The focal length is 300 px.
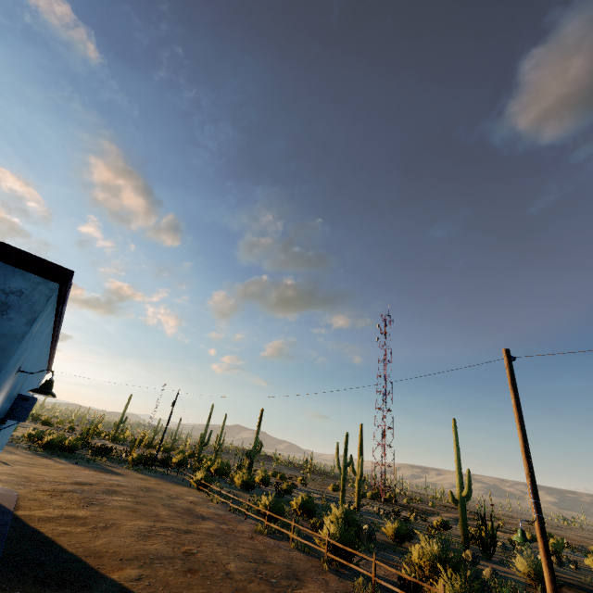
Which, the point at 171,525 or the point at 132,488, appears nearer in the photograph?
the point at 171,525

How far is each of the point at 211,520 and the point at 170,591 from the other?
10103mm

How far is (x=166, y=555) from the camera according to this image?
8.91 metres

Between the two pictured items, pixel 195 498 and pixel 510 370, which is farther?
pixel 195 498

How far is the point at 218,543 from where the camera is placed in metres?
11.4

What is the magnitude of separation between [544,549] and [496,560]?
86.3ft

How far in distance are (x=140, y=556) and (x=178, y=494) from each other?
15.5 metres

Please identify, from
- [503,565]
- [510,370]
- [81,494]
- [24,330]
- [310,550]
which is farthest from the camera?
[503,565]

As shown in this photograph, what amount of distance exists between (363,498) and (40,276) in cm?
8211

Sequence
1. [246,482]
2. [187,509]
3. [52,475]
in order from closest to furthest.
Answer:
[187,509]
[52,475]
[246,482]

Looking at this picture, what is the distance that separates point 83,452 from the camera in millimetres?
35406

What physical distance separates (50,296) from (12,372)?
1.50 metres

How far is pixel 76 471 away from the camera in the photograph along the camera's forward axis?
2205 centimetres

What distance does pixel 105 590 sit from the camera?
6.39 metres

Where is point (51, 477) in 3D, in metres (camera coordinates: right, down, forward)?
(-14.32, 10.59, 17.33)

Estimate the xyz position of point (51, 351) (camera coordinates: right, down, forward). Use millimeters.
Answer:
(-7781, 1750, 9414)

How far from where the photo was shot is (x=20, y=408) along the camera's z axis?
22.0ft

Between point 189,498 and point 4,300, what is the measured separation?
854 inches

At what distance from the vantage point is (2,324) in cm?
412

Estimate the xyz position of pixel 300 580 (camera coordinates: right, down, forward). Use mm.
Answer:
(135, 9204, 9609)

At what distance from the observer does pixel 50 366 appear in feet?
41.4

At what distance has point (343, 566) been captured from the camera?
12477 millimetres

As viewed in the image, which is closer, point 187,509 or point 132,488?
point 187,509
